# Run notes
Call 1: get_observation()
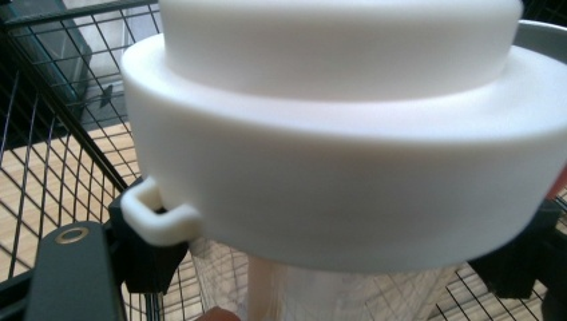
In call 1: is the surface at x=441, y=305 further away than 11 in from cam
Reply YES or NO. NO
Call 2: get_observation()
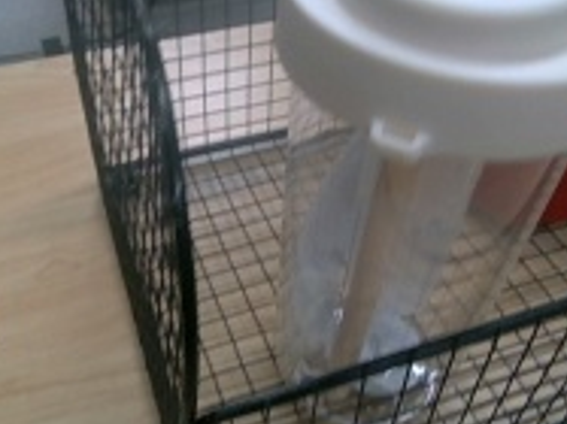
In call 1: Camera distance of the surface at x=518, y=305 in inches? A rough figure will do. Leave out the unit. 7
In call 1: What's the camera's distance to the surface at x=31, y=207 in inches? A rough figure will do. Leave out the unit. 10
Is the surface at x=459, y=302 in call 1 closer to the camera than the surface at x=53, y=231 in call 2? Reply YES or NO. YES
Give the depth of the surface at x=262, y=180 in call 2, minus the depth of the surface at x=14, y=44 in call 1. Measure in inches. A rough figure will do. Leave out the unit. 9
